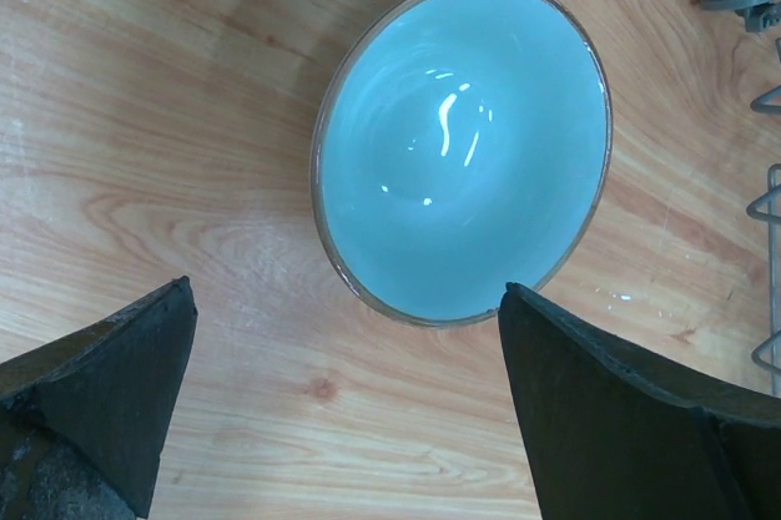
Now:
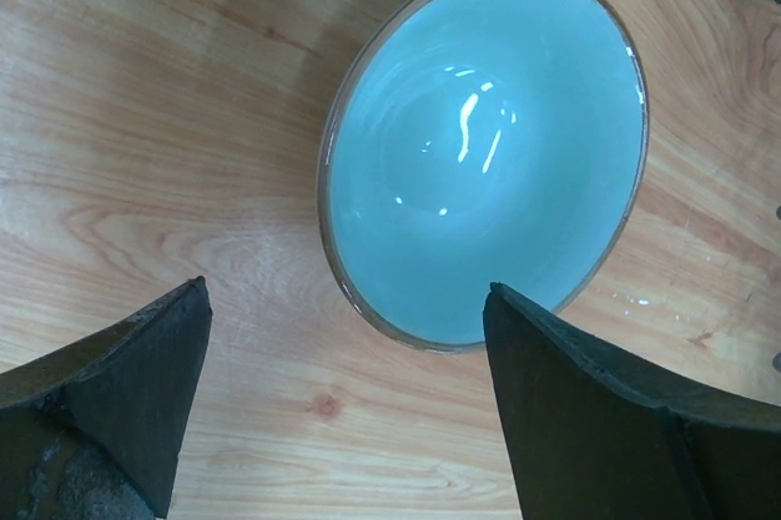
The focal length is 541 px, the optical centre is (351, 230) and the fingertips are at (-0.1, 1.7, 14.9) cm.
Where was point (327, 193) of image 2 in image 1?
[320, 186]
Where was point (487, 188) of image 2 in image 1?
[468, 181]
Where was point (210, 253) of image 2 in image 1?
[215, 241]
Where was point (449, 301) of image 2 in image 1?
[441, 283]
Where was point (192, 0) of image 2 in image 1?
[201, 12]
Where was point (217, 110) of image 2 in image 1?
[223, 110]
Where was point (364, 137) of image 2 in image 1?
[354, 134]
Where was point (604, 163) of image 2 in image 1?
[573, 158]
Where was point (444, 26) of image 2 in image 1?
[424, 34]
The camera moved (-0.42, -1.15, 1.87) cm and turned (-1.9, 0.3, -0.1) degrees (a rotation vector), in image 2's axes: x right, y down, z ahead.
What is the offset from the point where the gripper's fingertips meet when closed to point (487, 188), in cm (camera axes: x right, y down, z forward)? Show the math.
Same point in image 1: (468, 181)
Lens distortion: small
Without the rotation = (468, 181) rotated by (1.9, -0.3, 0.1) degrees = (466, 163)
Parallax in y = 163 − 188 = -25 px
Pixels from centre = 163 − 230 = -67 px
Depth = (focal length × move down − pixels from centre × move ahead) / parallax = (541 × (-1.15) − (-67) × 1.87) / (-25) = (-622.15 − (-125.29)) / (-25) = -496.86 / (-25) = 19.9 cm
Right of the camera = (x − centre x) × depth / focal length = (487 − 351) × 19.9 / 541 = 5.0 cm
Down from the camera = (y − centre y) × depth / focal length = (188 − 230) × 19.9 / 541 = -1.5 cm
From the fingertips = (right, down, depth) − fingertips = (5.0, -1.5, 19.9) − (-0.1, 1.7, 14.9) = (5.1, -3.2, 5.0) cm
Between the fingers? no
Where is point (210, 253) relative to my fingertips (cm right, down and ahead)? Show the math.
Same point in image 1: (215, 241)
Lens distortion: small
Without the rotation = (215, 241) rotated by (1.9, -0.3, 0.1) degrees = (212, 223)
Parallax in y = 223 − 253 = -30 px
Pixels from centre = 223 − 230 = -7 px
Depth = (focal length × move down − pixels from centre × move ahead) / parallax = (541 × (-1.15) − (-7) × 1.87) / (-30) = (-622.15 − (-13.09)) / (-30) = -609.06 / (-30) = 20.3 cm
Right of the camera = (x − centre x) × depth / focal length = (210 − 351) × 20.3 / 541 = -5.3 cm
Down from the camera = (y − centre y) × depth / focal length = (253 − 230) × 20.3 / 541 = 0.9 cm
From the fingertips = (right, down, depth) − fingertips = (-5.3, 0.9, 20.3) − (-0.1, 1.7, 14.9) = (-5.2, -0.8, 5.4) cm
Between the fingers? no
